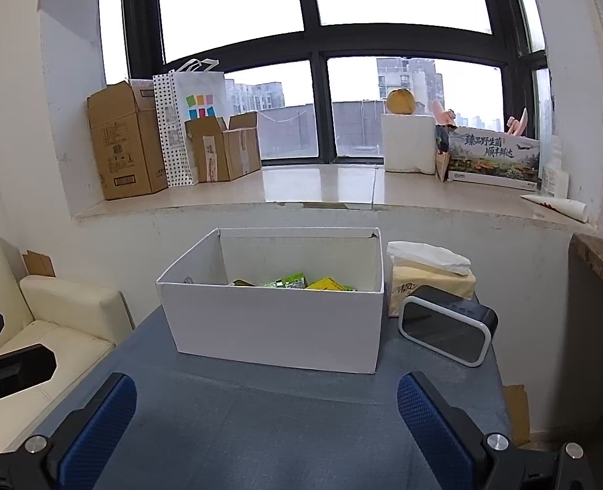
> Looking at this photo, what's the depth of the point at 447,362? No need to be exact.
37cm
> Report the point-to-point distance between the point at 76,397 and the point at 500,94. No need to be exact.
143cm
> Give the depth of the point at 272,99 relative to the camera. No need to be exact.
113cm
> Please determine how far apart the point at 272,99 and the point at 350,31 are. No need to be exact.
40cm
